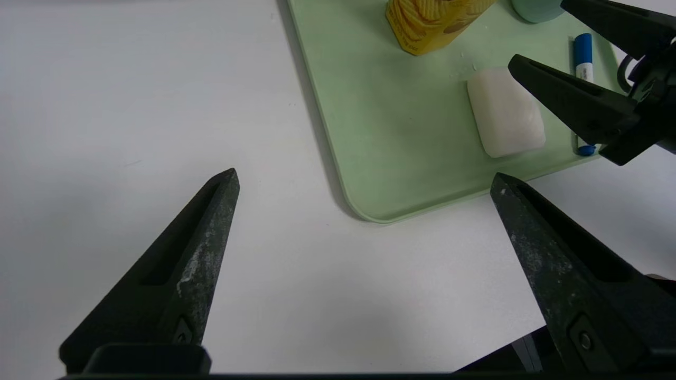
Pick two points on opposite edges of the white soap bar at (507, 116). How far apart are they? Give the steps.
Actual size ≈ 8.4 cm
Edges: (495, 68), (517, 153)
Size in pixels = √((517 - 495)² + (153 - 68)²) = 88 px
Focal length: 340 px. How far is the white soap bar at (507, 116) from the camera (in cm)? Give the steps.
Distance from the camera = focal length · actual size / size in pixels = 340 · 8.4 / 88 = 32.5 cm
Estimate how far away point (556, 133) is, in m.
0.369
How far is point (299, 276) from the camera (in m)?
0.267
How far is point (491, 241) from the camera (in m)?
0.325
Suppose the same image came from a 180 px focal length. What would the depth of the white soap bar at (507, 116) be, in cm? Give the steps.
Distance from the camera = focal length · actual size / size in pixels = 180 · 8.4 / 88 = 17.2 cm
